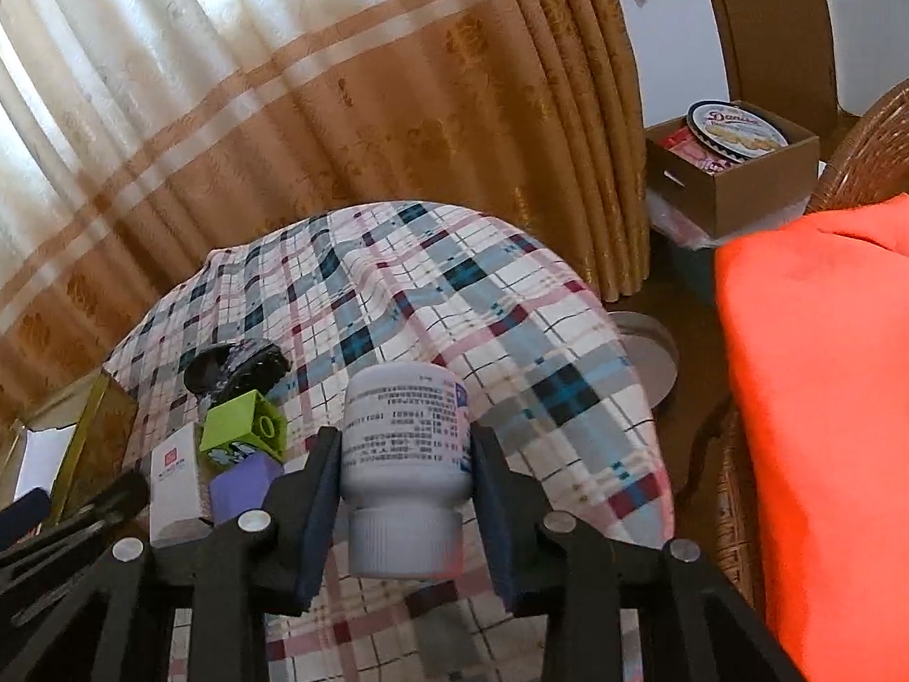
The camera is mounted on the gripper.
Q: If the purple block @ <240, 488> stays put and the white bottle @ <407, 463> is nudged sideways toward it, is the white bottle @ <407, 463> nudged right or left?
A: left
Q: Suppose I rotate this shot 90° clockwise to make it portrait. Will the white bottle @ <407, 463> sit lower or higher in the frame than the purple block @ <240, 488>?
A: lower
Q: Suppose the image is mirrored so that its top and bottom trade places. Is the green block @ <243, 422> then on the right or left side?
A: left
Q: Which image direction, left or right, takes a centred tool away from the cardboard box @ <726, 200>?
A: left
